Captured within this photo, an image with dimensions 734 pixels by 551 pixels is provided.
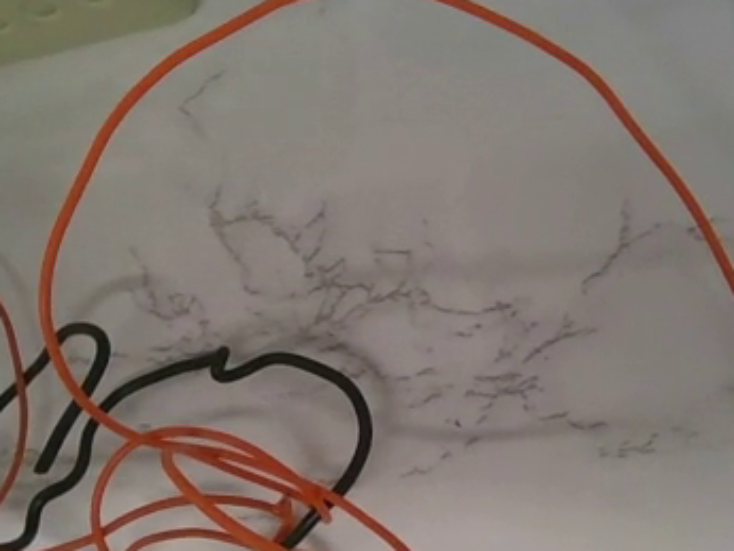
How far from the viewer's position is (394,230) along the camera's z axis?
7.18 inches

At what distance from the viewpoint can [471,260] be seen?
175 mm

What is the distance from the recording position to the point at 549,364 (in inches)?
6.51

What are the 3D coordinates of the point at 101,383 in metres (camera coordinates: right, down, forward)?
(-0.064, 0.026, 0.201)

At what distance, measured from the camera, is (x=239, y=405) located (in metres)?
0.187

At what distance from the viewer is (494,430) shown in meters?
0.166

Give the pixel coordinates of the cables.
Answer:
[167,498]

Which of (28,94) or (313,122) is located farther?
(28,94)

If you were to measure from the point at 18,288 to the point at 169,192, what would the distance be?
0.049 m

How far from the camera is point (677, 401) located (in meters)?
0.156

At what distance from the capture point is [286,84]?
199 millimetres

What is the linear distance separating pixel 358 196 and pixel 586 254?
0.051 m

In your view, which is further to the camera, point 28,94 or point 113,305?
point 28,94

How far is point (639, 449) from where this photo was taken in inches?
6.16

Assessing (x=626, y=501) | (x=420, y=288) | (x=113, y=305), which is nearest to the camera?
(x=626, y=501)

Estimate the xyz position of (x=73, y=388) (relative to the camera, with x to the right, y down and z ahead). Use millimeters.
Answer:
(-68, 26, 193)

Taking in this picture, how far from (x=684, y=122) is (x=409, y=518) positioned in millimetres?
95

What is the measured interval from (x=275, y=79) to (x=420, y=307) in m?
0.066
